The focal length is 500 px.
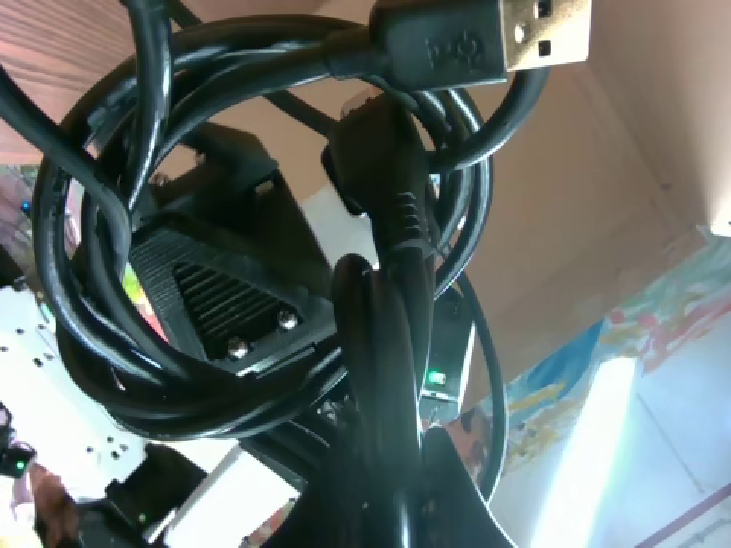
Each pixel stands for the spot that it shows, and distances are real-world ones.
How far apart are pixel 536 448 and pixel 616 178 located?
86.96 inches

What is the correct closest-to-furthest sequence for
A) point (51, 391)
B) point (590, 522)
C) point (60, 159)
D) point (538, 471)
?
point (60, 159), point (51, 391), point (590, 522), point (538, 471)

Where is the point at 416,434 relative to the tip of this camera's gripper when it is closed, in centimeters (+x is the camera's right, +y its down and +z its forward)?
(0.4, -0.7, -1.2)

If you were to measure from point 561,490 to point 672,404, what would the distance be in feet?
2.51

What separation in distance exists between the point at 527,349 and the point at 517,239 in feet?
0.74

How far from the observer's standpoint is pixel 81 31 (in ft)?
1.61

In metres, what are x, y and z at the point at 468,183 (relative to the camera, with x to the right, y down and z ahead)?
(0.033, -0.029, 0.159)

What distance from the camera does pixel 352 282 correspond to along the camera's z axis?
0.10 meters

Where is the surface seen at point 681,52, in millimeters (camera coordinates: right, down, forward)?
(427, -300, 639)

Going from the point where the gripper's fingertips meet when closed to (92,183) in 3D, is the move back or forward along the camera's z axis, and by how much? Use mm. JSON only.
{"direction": "forward", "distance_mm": 25}

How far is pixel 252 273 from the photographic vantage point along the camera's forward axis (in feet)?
0.54

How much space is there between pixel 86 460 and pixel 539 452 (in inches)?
107.25

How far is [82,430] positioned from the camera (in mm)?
439

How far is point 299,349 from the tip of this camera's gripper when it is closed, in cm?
9.8

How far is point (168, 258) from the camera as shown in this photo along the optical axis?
0.16 m

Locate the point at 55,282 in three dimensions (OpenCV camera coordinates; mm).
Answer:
(-78, 2, 129)

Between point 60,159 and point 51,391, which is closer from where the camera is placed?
point 60,159

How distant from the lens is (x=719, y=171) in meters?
0.74

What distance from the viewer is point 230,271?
164 millimetres

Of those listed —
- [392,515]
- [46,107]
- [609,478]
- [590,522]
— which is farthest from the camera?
[609,478]

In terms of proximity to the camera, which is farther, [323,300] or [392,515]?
[323,300]

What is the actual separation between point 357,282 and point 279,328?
0.283 feet

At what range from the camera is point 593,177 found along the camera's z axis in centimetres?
91.1

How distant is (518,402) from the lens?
2.72 m

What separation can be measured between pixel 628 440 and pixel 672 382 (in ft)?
1.29

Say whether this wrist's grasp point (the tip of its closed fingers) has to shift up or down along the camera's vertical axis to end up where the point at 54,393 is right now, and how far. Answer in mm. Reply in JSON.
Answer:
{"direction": "down", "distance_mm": 68}

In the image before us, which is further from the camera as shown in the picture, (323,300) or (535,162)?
(535,162)
